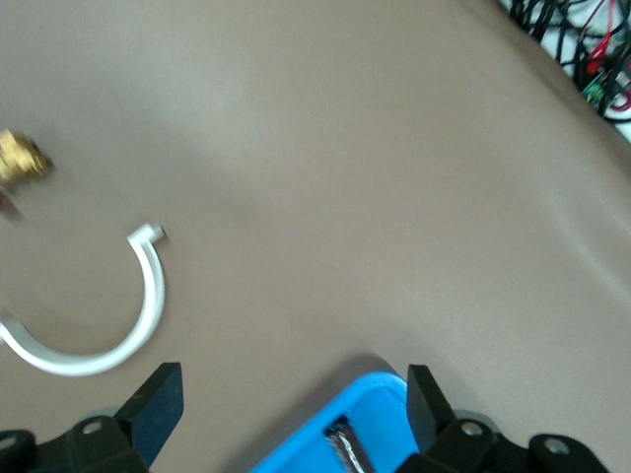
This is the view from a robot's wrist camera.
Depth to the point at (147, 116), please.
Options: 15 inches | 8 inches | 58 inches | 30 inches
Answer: 15 inches
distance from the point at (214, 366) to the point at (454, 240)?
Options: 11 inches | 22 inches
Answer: 11 inches
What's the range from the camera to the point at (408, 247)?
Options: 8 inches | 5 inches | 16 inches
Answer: 16 inches
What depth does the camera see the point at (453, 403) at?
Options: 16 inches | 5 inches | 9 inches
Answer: 16 inches
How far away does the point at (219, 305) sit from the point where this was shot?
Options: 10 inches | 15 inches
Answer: 15 inches
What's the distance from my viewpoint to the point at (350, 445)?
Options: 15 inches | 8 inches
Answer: 15 inches
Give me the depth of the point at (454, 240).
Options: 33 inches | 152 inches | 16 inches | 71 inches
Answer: 16 inches
